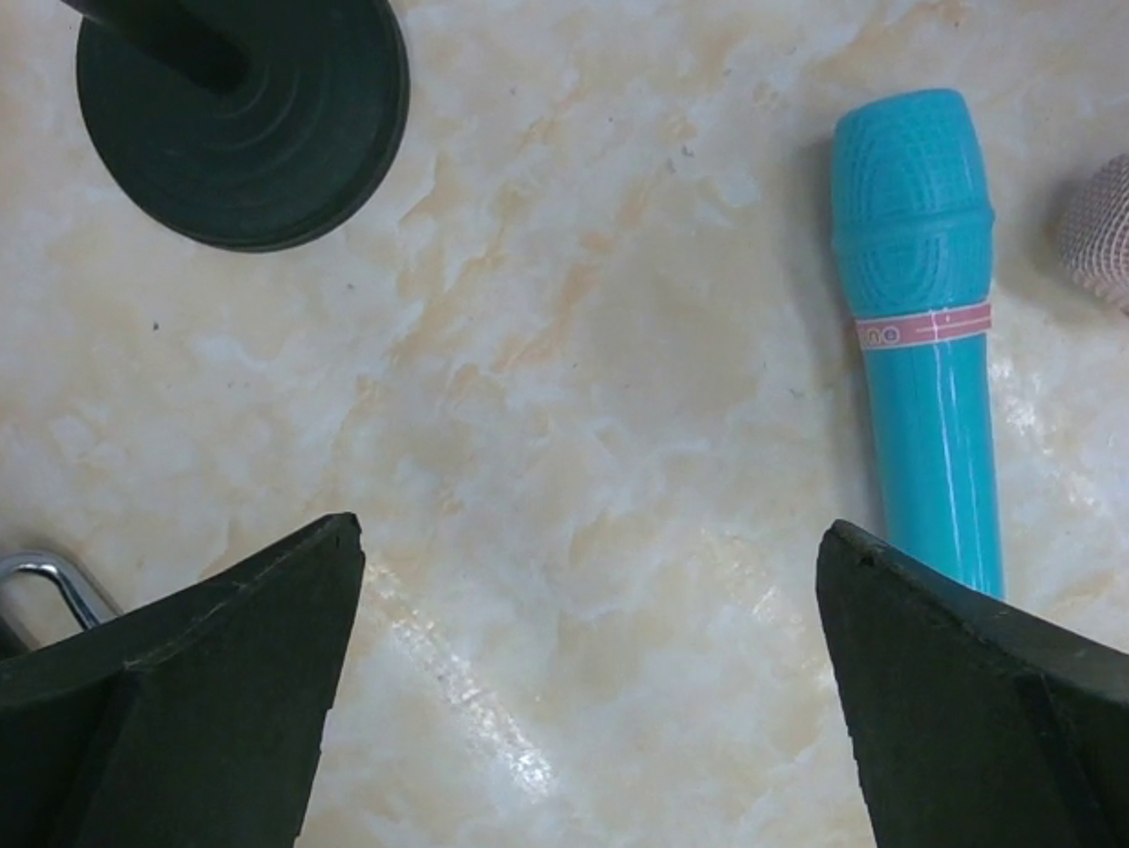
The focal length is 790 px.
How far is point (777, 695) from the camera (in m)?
0.28
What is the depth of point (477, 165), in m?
0.27
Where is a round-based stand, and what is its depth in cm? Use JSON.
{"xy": [253, 159], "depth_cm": 25.5}
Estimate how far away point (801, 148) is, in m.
0.26
